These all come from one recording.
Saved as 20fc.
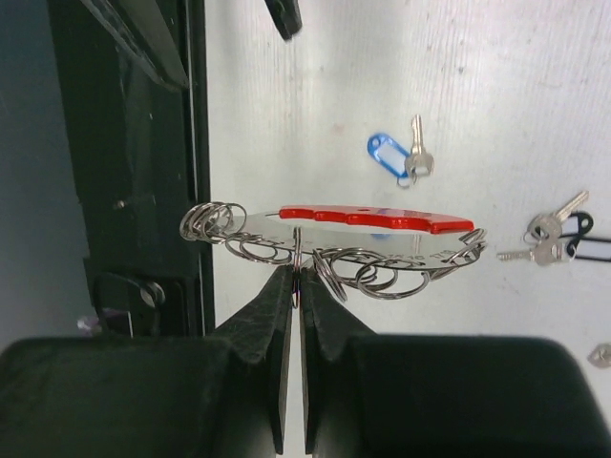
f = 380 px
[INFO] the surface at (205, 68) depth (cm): 34.6
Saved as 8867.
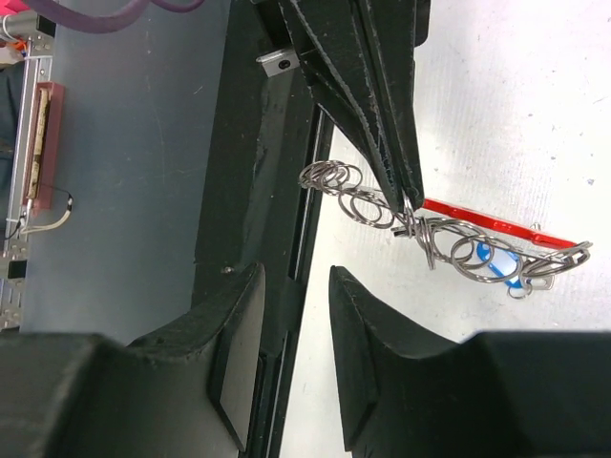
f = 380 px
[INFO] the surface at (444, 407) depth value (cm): 4.2
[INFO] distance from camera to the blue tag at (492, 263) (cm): 31.6
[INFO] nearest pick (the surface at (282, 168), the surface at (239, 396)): surface at (239, 396)
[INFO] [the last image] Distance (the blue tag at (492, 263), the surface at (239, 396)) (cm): 28.4
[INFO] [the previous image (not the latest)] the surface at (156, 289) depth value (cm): 41.8
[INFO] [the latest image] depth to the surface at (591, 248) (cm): 28.3
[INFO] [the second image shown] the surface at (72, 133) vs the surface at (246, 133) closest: surface at (246, 133)
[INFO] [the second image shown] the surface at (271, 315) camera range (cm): 41.3
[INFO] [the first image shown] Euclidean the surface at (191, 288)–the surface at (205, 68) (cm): 23.0
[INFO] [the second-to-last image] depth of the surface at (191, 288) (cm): 42.0
